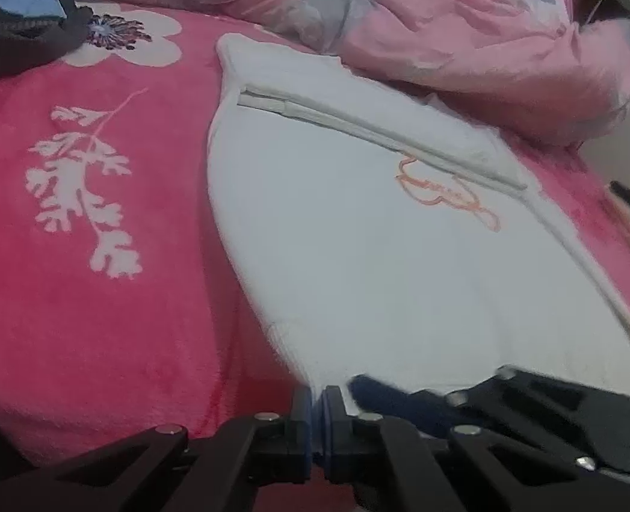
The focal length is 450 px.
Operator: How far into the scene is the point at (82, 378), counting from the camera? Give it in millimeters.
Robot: That's 177 mm.
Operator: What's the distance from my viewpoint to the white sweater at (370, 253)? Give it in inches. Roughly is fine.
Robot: Roughly 13 in from the viewpoint.
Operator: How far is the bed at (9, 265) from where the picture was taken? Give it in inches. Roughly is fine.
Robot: Roughly 8 in.
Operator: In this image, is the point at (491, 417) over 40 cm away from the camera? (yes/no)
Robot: No.
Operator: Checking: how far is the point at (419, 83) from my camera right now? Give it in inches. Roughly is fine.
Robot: Somewhere near 27 in.
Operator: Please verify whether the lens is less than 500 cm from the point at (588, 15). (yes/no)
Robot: Yes.
